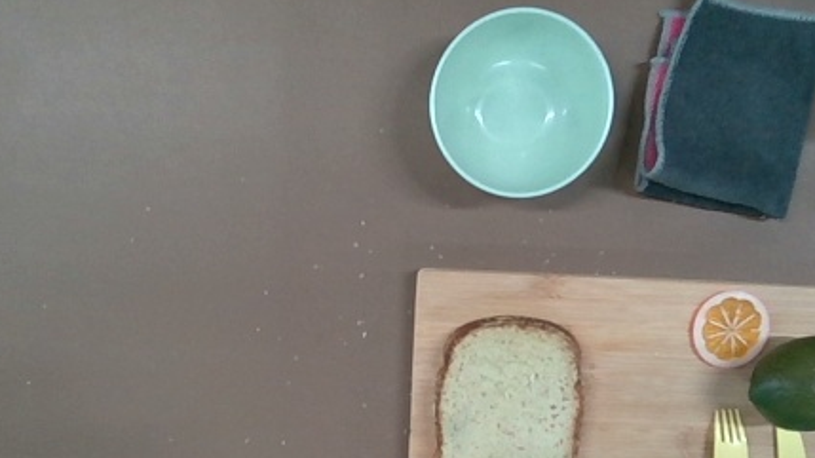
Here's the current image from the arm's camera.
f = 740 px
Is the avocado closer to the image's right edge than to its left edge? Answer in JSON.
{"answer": "yes"}
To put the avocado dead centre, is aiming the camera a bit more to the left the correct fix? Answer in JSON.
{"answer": "no"}
